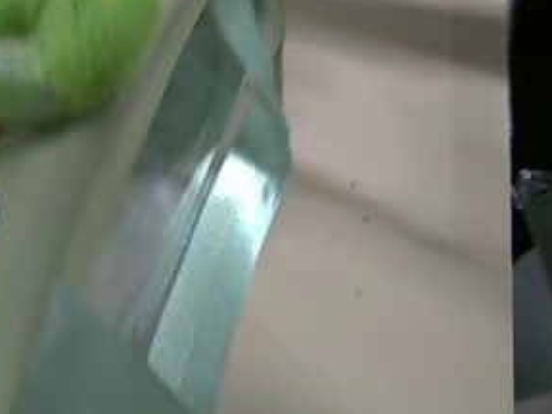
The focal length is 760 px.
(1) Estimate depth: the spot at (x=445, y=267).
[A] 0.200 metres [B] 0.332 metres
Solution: [B] 0.332 metres
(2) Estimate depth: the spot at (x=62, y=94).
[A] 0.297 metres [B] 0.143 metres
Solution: [B] 0.143 metres
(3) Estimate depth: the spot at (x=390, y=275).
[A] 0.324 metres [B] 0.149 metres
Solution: [A] 0.324 metres
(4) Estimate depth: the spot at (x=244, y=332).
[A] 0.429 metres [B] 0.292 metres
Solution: [B] 0.292 metres
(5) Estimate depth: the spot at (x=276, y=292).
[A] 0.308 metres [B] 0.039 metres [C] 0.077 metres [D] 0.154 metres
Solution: [A] 0.308 metres
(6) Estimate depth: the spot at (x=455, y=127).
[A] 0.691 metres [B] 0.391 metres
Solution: [B] 0.391 metres
